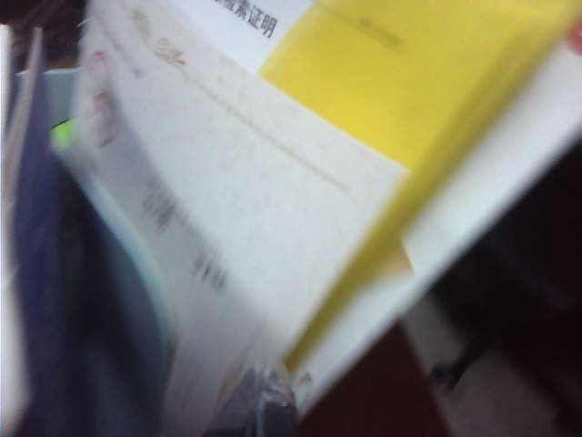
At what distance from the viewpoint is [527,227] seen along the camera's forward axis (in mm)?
1017

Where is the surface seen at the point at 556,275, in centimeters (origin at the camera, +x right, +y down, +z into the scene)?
(57.6, 12.2, 92.0)

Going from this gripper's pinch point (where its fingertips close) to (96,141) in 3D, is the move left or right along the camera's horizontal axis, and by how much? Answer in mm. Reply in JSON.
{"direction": "left", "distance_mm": 80}

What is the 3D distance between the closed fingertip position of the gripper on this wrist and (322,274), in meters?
0.04

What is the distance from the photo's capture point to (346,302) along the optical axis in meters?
0.16

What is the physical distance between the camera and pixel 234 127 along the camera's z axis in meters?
0.15

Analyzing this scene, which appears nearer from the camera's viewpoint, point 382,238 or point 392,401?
point 382,238

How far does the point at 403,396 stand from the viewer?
0.35 m

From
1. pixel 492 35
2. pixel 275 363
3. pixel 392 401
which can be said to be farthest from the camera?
pixel 392 401

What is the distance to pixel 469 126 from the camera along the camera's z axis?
125mm

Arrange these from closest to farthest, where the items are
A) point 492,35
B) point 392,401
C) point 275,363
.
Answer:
point 492,35, point 275,363, point 392,401

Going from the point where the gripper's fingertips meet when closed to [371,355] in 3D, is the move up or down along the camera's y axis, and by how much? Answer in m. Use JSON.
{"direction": "down", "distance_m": 0.079}

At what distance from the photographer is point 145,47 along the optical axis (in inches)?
6.48

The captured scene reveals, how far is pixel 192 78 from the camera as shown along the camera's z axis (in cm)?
15.5

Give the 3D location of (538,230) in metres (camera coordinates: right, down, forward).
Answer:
(0.592, 0.025, 1.015)

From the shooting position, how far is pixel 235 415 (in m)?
0.09

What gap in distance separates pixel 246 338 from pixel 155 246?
0.06 meters

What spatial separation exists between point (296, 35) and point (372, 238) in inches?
2.86

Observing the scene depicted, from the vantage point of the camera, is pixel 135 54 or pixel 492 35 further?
pixel 135 54

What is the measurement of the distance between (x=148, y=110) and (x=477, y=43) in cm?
12.2

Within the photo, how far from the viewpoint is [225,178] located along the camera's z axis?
152 millimetres

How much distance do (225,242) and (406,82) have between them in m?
0.09

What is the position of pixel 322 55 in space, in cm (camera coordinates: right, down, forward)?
(0.8, -5.4, 13.5)

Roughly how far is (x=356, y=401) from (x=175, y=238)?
241 mm

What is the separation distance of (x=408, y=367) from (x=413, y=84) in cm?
31.6

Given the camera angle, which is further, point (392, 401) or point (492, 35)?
point (392, 401)

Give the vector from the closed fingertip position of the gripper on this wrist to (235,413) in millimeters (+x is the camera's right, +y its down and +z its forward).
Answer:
(-3, 0, -21)
